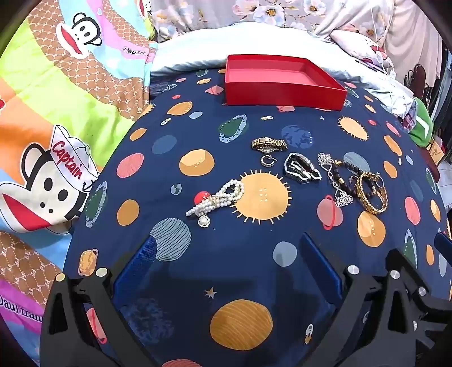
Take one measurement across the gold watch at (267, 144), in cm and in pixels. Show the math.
Real size ≈ 5.0 cm
Edges: (251, 142), (287, 148)
Apparent size = √((287 − 251)² + (148 − 142)²) = 36 px
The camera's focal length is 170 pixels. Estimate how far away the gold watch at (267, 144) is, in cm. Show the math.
Distance from the camera = focal length × real size ÷ apparent size = 170 × 5.0 ÷ 36 = 23.6 cm
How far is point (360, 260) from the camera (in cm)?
13.1
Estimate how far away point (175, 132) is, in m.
0.266
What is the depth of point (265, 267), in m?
0.144
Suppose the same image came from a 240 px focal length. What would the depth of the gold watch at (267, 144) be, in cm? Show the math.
Distance from the camera = focal length × real size ÷ apparent size = 240 × 5.0 ÷ 36 = 33.3 cm
